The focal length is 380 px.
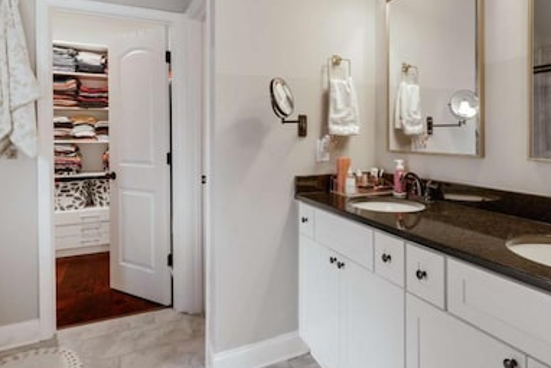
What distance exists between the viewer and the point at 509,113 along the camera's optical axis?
1452mm

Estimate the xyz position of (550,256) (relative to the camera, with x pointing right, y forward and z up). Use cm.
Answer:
(90, 115, -24)

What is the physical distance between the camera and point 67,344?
104 inches

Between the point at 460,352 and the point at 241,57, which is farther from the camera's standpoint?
the point at 241,57

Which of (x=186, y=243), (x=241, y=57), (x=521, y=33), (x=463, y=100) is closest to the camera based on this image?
(x=521, y=33)

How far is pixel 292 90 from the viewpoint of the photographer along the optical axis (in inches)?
82.9

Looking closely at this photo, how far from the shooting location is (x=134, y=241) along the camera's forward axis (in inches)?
126

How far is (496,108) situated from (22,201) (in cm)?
275

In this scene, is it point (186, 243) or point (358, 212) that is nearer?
point (358, 212)

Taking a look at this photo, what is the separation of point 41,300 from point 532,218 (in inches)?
111

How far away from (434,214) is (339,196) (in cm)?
59

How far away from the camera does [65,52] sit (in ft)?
13.7

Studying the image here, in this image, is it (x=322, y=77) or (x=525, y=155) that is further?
(x=322, y=77)

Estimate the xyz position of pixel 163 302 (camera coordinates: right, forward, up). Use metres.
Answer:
(-0.80, 3.11, -0.86)

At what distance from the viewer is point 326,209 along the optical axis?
181 cm

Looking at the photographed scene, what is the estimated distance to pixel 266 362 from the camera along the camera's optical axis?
7.33ft

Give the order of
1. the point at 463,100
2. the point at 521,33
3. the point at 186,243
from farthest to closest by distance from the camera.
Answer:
the point at 186,243 > the point at 463,100 > the point at 521,33

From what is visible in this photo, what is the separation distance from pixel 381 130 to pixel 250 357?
4.89 ft

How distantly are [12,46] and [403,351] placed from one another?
260 centimetres

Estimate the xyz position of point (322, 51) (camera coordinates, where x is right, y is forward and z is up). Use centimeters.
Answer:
(28, 215, 79)

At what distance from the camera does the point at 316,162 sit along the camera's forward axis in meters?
2.21

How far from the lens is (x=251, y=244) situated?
214 cm

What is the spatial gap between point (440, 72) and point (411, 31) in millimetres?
346
